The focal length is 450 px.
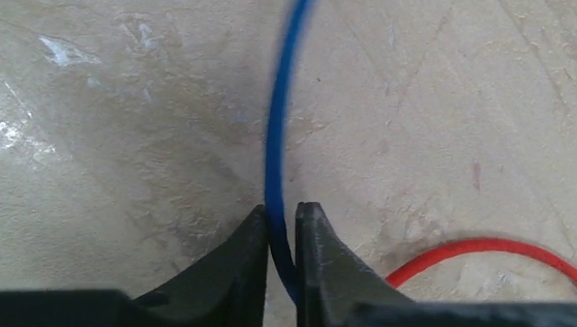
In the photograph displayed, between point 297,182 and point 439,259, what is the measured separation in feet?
0.237

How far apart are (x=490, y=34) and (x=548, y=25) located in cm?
3.9

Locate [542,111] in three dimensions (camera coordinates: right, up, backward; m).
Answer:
(0.122, 0.025, -0.205)

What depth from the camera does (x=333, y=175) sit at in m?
0.165

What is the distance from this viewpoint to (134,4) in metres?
0.136

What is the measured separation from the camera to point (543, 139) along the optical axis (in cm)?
20.6

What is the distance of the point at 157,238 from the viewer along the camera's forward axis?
5.66 inches

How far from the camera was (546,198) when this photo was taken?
210mm

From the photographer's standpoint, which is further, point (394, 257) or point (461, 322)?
point (394, 257)

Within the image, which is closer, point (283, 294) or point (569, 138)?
point (283, 294)

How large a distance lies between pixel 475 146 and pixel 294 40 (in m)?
0.094

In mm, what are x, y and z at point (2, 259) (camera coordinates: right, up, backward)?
(-79, -26, -129)

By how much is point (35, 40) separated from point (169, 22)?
0.038 m

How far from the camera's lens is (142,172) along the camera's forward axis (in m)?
0.141

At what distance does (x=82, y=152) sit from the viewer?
0.134 meters

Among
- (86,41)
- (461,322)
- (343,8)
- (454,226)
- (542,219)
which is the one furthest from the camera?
(542,219)

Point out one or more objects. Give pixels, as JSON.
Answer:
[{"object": "thin blue cable", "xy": [283, 100]}]

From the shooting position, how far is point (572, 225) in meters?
0.218
